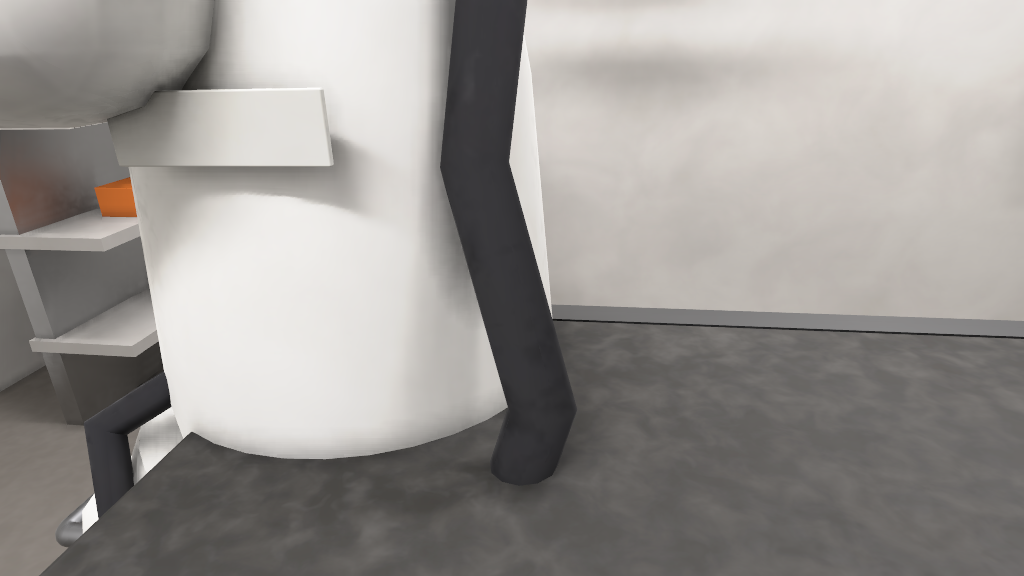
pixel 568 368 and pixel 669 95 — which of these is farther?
pixel 669 95

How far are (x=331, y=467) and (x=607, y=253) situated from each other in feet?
6.440

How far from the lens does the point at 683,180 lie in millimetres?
2386

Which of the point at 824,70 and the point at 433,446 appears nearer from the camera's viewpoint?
the point at 433,446

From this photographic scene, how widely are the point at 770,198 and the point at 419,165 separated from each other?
203.6cm

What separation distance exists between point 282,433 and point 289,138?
34.1cm

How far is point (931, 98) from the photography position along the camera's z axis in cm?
215.4

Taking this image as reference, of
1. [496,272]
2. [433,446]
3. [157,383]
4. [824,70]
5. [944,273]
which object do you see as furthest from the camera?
[944,273]

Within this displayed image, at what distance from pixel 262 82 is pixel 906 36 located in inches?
89.40

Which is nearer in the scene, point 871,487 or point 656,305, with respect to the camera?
point 871,487

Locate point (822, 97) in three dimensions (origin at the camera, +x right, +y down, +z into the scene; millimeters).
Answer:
(1104, -677, 2204)

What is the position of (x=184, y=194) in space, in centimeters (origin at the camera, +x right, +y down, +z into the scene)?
(-34.3, -9.8, 65.0)

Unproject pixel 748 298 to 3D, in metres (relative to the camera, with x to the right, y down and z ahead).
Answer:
(0.963, 0.043, 2.524)

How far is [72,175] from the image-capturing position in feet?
6.884

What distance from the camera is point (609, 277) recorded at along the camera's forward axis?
2580 mm

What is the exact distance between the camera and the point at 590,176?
2433 millimetres

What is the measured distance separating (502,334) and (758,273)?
2091 millimetres

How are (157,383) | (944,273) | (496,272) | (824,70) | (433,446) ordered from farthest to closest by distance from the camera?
1. (944,273)
2. (824,70)
3. (157,383)
4. (433,446)
5. (496,272)

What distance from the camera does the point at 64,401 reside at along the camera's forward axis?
2150 mm

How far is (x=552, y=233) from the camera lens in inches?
100.18

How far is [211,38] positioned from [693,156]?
202.5cm

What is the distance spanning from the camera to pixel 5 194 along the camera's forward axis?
186.7 cm

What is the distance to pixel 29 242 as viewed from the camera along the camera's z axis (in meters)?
1.896
